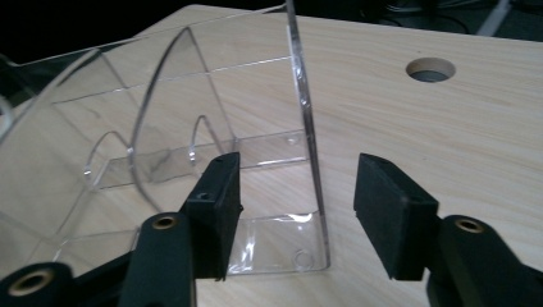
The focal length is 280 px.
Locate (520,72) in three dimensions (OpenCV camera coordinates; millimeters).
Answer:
(250, -81, 277)

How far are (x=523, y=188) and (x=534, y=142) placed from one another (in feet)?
0.17

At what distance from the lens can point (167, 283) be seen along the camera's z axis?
50 millimetres

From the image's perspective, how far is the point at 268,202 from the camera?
9.41 inches

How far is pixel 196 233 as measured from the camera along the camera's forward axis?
0.236 ft

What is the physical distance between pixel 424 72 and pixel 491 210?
0.19 meters

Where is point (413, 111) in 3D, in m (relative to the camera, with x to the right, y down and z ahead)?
(0.139, -0.041, 0.273)

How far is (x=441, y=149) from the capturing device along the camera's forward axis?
23.7cm

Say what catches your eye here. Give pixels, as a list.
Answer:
- thin end wall [307,154]

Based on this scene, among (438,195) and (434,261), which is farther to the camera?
(438,195)

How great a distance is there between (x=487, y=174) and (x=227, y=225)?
0.22m

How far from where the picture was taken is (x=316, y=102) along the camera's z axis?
313mm

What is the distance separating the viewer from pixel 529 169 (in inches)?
8.21

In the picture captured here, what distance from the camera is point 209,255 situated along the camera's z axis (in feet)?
0.24

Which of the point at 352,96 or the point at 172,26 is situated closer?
the point at 352,96

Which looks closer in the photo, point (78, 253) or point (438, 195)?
point (438, 195)

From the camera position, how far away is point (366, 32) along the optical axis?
39.2cm

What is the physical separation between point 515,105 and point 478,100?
0.03m
